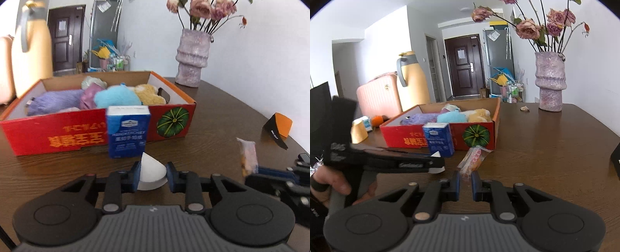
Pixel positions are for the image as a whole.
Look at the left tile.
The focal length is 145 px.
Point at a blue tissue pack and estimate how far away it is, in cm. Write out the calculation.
Pixel: (128, 132)
Edges: (107, 132), (147, 131)
Apparent size = √((147 − 107)² + (132 − 131)²) = 40 px
Actual size ≈ 5.2 cm
Depth = focal length × actual size / apparent size = 145 × 5.2 / 40 = 18.9 cm
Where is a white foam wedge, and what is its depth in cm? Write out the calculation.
Pixel: (152, 170)
Edges: (151, 190), (155, 159)
Apparent size = √((155 − 151)² + (190 − 159)²) = 31 px
Actual size ≈ 3.5 cm
Depth = focal length × actual size / apparent size = 145 × 3.5 / 31 = 16.4 cm
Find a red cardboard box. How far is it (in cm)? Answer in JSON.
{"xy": [58, 133], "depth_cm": 17.3}
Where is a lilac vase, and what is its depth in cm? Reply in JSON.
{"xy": [192, 58], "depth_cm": 49.8}
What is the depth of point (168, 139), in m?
0.258
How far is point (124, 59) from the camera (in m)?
1.810
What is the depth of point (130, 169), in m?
0.192
